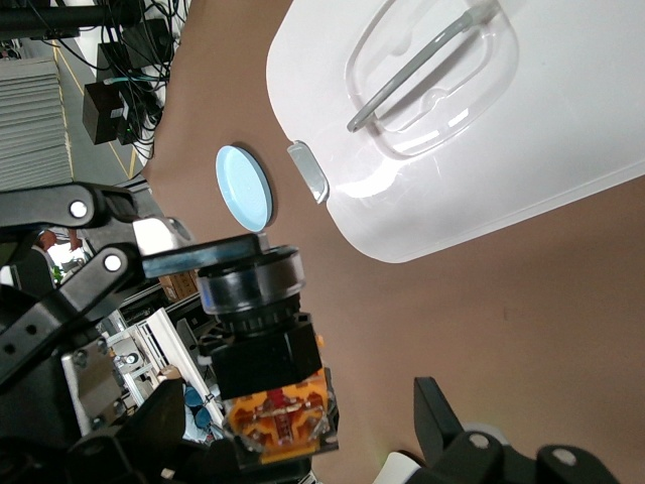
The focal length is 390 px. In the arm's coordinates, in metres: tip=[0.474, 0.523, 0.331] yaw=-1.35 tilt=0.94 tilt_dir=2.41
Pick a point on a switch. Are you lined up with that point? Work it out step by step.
Switch: pixel (264, 347)
Going straight down, the gripper lands at: (299, 385)
Gap right in the picture ≈ -0.009 m
Gap up in the picture ≈ 0.022 m
Picture right, in the arm's axes = (cos(yaw), sin(yaw)) = (cos(-1.35), sin(-1.35)) = (0.219, -0.976)
Picture up, in the arm's axes = (-sin(yaw), cos(yaw)) = (0.976, 0.219)
Move = gap right · picture right + gap up · picture up = -0.009 · (0.219, -0.976) + 0.022 · (0.976, 0.219) = (0.020, 0.014) m
Target = tip + move = (0.474, 0.523) + (0.020, 0.014) = (0.494, 0.537) m
Distance to move = √(0.020² + 0.014²) = 0.024 m
Lined up (within 0.02 m)? 0.024 ≥ 0.02, so no
